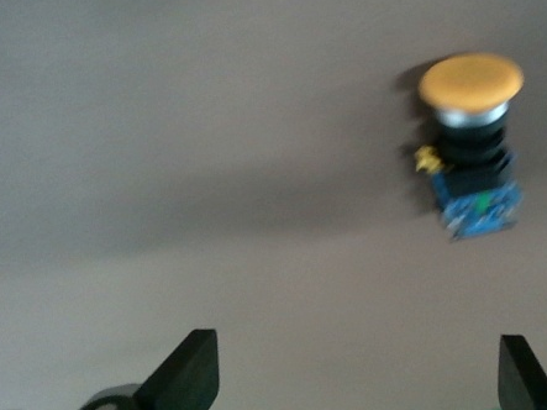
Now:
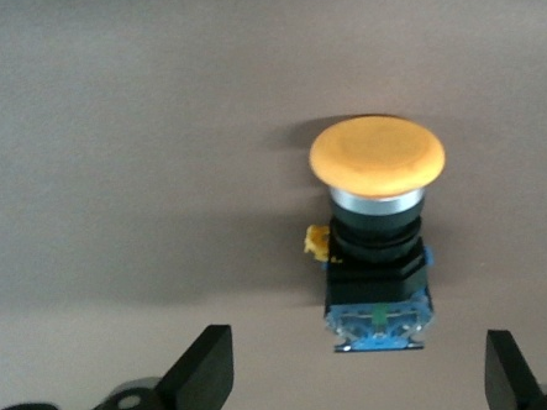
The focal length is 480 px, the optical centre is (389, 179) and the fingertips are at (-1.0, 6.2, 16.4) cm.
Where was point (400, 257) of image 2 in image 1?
[494, 157]
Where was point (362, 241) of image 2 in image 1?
[465, 150]
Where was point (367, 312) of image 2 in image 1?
[472, 204]
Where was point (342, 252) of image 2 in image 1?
[452, 161]
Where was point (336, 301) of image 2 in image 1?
[448, 201]
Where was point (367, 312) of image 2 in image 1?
[472, 204]
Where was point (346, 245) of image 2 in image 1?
[453, 155]
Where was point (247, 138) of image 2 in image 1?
[365, 90]
